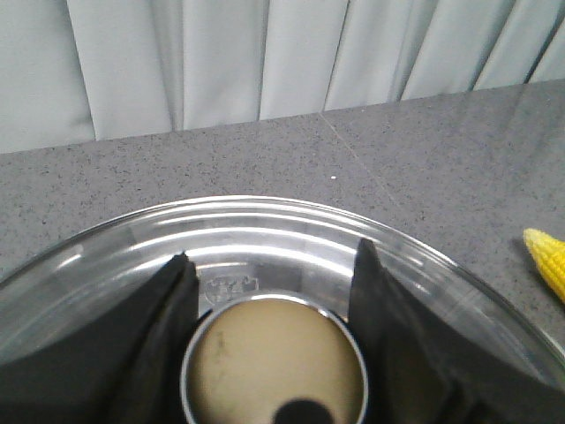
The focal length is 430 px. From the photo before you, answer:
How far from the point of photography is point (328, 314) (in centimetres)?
10.5

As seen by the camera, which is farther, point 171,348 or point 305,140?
point 305,140

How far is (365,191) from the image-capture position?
46.3 cm

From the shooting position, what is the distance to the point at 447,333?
0.084 meters

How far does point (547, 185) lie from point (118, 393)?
1.814 ft

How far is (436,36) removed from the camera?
569 millimetres

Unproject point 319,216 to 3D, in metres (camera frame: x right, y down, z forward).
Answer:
(0.017, 0.012, 0.211)

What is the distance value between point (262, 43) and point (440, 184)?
25.5 centimetres

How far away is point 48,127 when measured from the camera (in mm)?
440

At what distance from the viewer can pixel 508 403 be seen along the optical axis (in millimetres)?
63

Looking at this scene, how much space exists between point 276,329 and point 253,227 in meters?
0.114

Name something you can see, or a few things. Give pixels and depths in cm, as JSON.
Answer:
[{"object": "lid knob", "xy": [274, 366], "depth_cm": 9.3}]

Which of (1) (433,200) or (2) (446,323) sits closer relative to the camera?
(2) (446,323)

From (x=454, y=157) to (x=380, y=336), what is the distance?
47.6 cm

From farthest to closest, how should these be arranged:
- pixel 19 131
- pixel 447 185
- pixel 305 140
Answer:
pixel 305 140 → pixel 447 185 → pixel 19 131

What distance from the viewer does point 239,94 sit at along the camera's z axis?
0.515 metres

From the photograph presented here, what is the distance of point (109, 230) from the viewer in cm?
19.2

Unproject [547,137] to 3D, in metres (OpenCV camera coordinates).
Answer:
(0.360, -0.075, 0.594)
